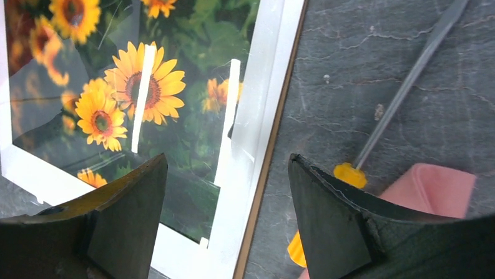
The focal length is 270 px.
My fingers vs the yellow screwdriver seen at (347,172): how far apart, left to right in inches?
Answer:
right: 2.5
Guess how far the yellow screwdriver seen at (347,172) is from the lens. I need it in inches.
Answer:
5.6
